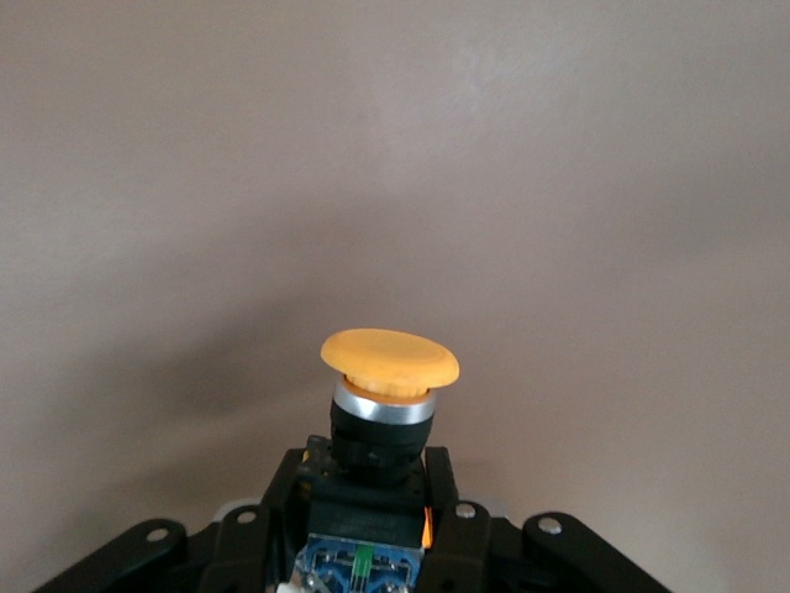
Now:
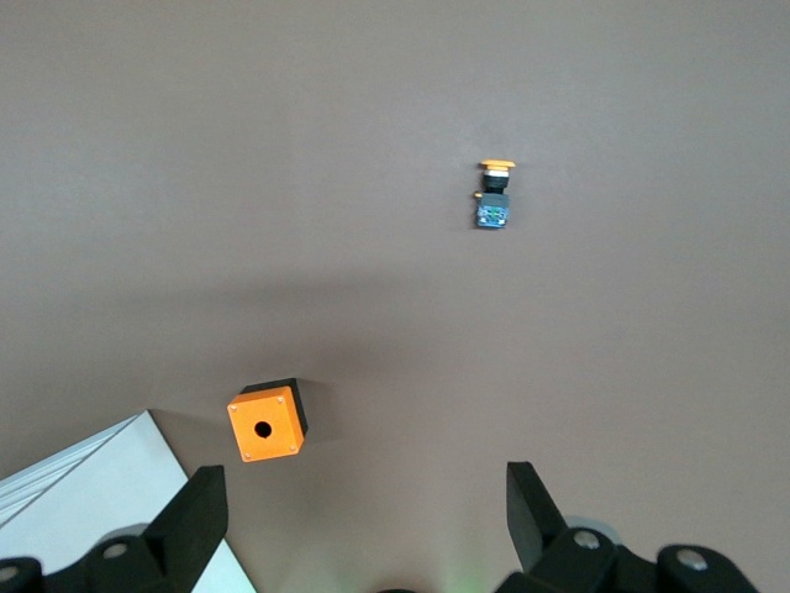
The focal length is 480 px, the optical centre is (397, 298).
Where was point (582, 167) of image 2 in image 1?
out of view
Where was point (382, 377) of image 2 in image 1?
[559, 435]
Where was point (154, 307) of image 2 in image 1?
[228, 421]
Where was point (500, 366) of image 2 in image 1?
[717, 383]
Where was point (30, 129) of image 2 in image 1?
out of view
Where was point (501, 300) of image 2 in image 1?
[711, 297]
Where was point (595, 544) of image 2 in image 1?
on the gripper
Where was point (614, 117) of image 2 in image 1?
out of view
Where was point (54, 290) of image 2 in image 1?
[82, 434]
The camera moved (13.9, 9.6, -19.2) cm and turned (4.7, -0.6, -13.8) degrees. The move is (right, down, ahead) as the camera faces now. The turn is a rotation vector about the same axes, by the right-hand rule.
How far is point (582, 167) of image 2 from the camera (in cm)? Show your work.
In image 1: out of view, so can't triangulate
Depth ≈ 56.8 cm
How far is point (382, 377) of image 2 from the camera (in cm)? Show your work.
In image 1: (559, 435)
Lens distortion: small
Without the rotation = (559, 435) rotated by (-4.7, 0.6, 13.8) degrees = (526, 516)
Shift in x = 526 - 382 = 144 px
Pixels from centre = 526 - 397 = 129 px
Depth = (focal length × move right - pixels from centre × move ahead) / shift = (480 × 13.9 - 129 × (-19.2)) / 144 = (6672 - (-2476.8)) / 144 = 9148.8 / 144 = 63.5 cm
